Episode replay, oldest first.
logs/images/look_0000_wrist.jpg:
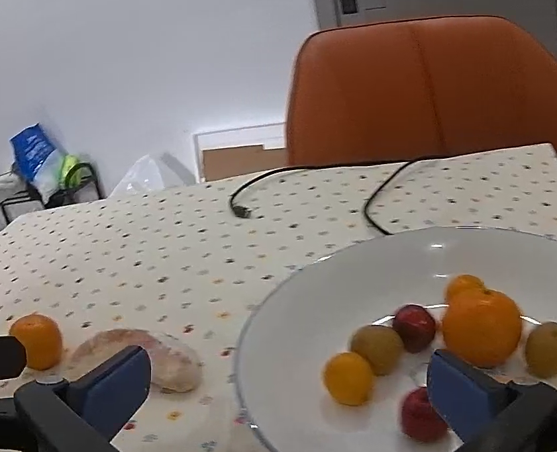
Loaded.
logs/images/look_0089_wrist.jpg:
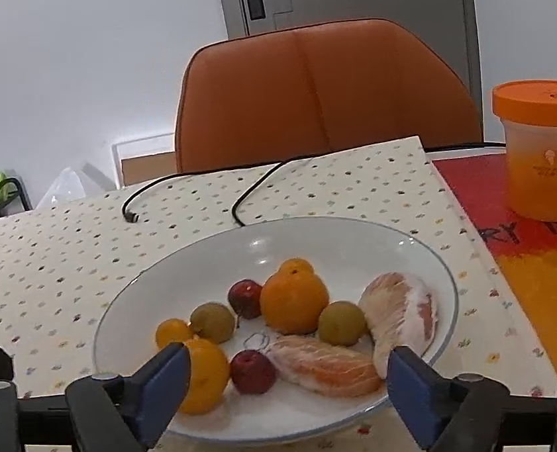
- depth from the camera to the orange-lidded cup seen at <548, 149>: 351 millimetres
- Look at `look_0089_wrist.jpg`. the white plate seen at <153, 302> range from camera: 317 millimetres
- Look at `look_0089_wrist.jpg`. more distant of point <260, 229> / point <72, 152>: Point <72, 152>
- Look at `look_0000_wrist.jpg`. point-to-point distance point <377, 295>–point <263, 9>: 1556 millimetres
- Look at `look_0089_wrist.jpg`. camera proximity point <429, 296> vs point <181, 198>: Point <429, 296>
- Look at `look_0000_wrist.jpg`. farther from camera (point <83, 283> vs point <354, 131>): Point <354, 131>
